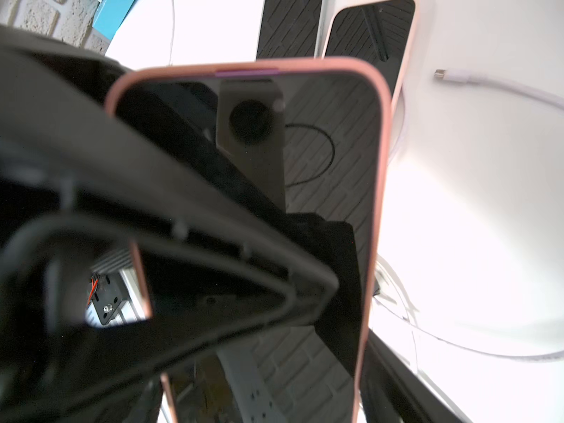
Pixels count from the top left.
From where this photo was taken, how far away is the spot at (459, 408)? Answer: 19.3 centimeters.
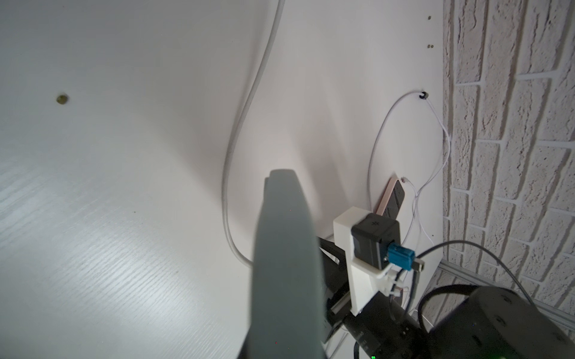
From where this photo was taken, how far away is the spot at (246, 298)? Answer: 25.6 centimeters.
